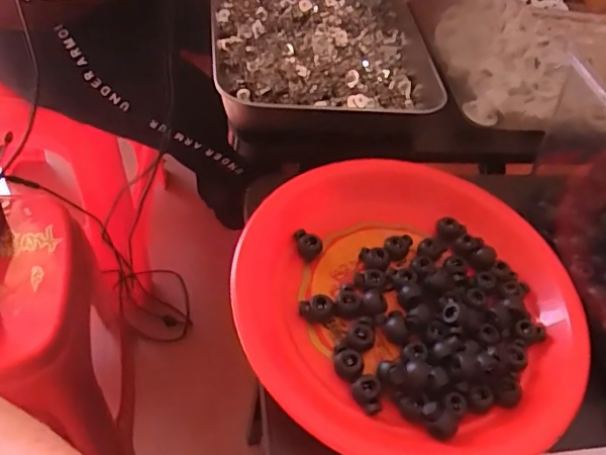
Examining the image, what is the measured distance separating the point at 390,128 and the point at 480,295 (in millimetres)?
167

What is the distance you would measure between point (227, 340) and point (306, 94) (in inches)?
31.00

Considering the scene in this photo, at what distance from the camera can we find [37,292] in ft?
2.318

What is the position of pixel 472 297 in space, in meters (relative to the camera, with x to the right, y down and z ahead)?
(0.115, 0.048, 0.379)

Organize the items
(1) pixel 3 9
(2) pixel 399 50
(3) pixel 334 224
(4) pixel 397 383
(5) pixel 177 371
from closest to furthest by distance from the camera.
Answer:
1. (4) pixel 397 383
2. (3) pixel 334 224
3. (2) pixel 399 50
4. (1) pixel 3 9
5. (5) pixel 177 371

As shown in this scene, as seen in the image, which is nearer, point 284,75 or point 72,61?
point 284,75

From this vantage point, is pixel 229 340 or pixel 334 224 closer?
pixel 334 224

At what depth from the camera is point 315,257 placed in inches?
15.62

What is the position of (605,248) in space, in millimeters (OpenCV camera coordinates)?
(219, 15, 394)

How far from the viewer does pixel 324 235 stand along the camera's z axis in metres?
0.416

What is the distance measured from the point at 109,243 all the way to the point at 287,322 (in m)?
0.755

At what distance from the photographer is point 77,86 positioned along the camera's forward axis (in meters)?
0.785

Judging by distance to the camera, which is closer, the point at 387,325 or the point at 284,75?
the point at 387,325

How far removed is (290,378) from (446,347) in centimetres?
9.8

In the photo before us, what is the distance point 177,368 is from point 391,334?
0.898m

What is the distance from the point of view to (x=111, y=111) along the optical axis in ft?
2.674

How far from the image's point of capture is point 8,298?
0.690 m

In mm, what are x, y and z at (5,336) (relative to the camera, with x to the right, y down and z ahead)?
(-332, 121, 663)

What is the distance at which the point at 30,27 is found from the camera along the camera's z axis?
719mm

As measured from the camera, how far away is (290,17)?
0.556 m

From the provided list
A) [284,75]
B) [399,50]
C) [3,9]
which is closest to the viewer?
[284,75]

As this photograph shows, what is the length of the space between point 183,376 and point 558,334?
0.931 metres

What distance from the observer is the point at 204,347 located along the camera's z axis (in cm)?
117.4
